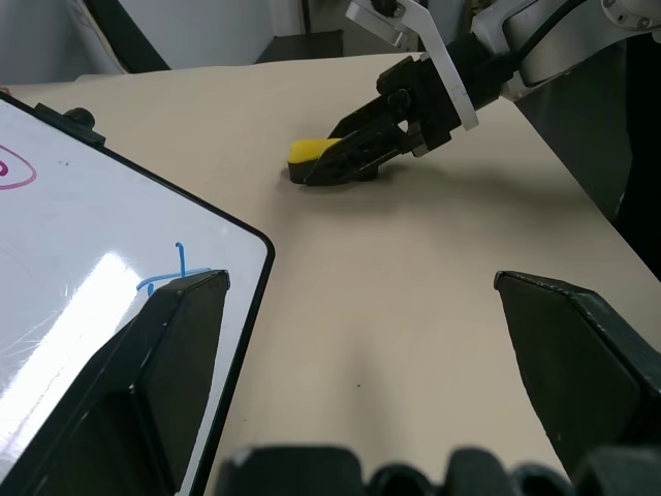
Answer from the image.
Query: how far away is point (149, 457) from the camera in this shot
[centimetres]
Result: 6.3
Query: Guess how far point (626, 378) is from the lens. [centimetres]
Result: 6.1
Query: What's the distance to point (380, 181) from the camera position? [centimetres]
Result: 32.2
